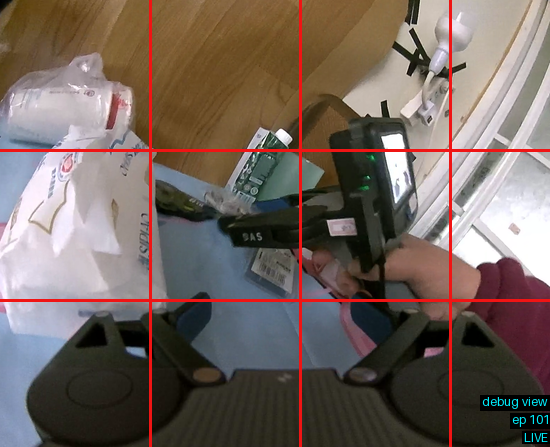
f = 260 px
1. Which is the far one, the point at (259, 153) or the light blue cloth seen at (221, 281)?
the point at (259, 153)
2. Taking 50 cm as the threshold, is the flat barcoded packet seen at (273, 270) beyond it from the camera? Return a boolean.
false
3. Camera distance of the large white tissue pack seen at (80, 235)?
approximately 7.8 cm
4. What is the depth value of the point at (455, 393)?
approximately 3.7 cm
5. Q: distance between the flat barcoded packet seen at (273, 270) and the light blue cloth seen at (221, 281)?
approximately 6.8 cm
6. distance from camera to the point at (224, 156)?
approximately 43.4 cm
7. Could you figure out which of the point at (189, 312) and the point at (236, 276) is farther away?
the point at (236, 276)
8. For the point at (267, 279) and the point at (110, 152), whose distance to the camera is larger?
the point at (267, 279)
